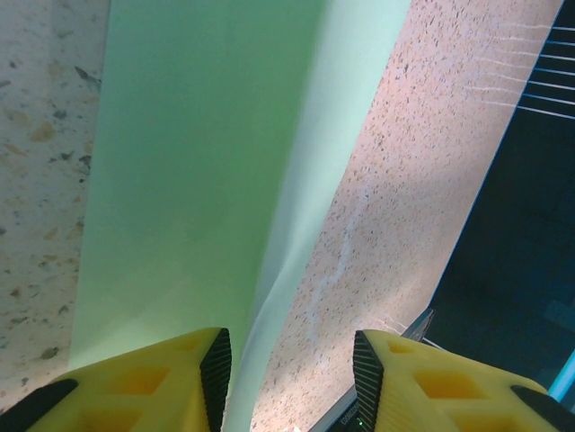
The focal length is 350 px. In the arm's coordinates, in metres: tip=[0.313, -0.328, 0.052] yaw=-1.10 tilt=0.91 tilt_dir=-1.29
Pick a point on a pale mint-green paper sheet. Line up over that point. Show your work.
Pale mint-green paper sheet: at (234, 103)
Going straight down, the gripper lands at: (198, 277)
Gap right in the picture: about 0.022 m
Gap up in the picture: about 0.050 m
Picture right, in the arm's axes = (cos(yaw), sin(yaw)) = (cos(-1.10), sin(-1.10)) = (0.454, -0.891)
Picture up, in the arm's axes = (-sin(yaw), cos(yaw)) = (0.891, 0.454)
Move = gap right * picture right + gap up * picture up = 0.022 * (0.454, -0.891) + 0.050 * (0.891, 0.454) = (0.055, 0.003) m
New position = tip + move = (0.313, -0.328) + (0.055, 0.003) = (0.368, -0.325) m
Length of the move = sqrt(0.055^2 + 0.003^2) = 0.055 m
Lined up already (within 0.02 m)? 0.055 >= 0.02, so no
